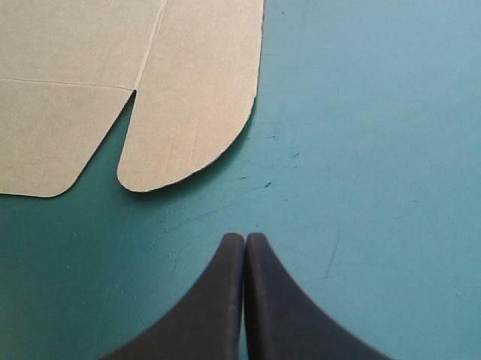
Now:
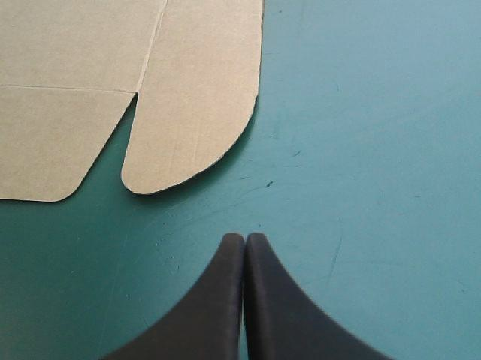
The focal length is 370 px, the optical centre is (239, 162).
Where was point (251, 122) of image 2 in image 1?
[250, 123]
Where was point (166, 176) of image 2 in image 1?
[164, 174]
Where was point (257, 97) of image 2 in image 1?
[256, 98]
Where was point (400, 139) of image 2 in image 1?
[398, 142]
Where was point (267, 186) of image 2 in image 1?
[266, 186]
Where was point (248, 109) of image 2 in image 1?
[246, 109]
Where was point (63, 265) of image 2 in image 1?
[57, 262]
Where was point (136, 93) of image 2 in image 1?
[134, 90]
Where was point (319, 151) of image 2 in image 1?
[317, 152]
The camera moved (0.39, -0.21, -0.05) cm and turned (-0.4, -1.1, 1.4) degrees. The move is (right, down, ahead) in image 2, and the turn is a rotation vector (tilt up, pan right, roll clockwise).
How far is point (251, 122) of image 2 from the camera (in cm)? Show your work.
In image 1: (250, 123)
Lens distortion: small
With the camera's turn undone = (250, 123) rotated by (0.4, 1.1, -1.4) degrees = (256, 120)
Parallax in x = 256 - 251 = 5 px, too small to triangulate
Estimated depth ~ 27.9 cm
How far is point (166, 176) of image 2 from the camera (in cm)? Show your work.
In image 1: (164, 174)
Lens distortion: small
With the camera's turn undone = (164, 174) rotated by (0.4, 1.1, -1.4) degrees = (172, 173)
Parallax in x = 172 - 166 = 6 px, too small to triangulate
Estimated depth ~ 26.1 cm
